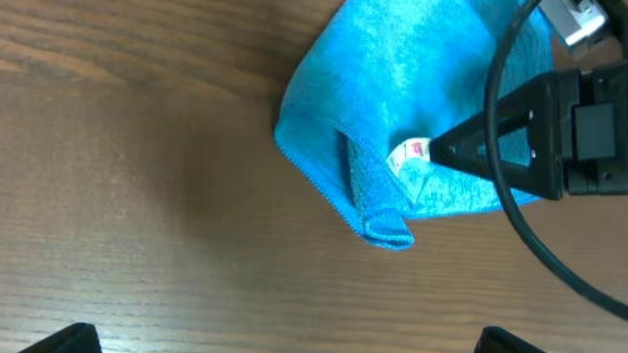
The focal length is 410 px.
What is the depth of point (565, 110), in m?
0.203
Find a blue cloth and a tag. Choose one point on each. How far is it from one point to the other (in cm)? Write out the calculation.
Blue cloth: pixel (386, 84), depth ≈ 28.2 cm
Tag: pixel (414, 148), depth ≈ 26.9 cm
Offset in the image plane ≈ 4.9 cm
Depth offset = 28.2 − 26.9 = 1.3 cm
Total distance = √(offset in the image plane² + depth offset²) = √(4.9² + 1.3²) = 5.1 cm
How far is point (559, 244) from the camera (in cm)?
34.1
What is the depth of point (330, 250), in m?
0.288
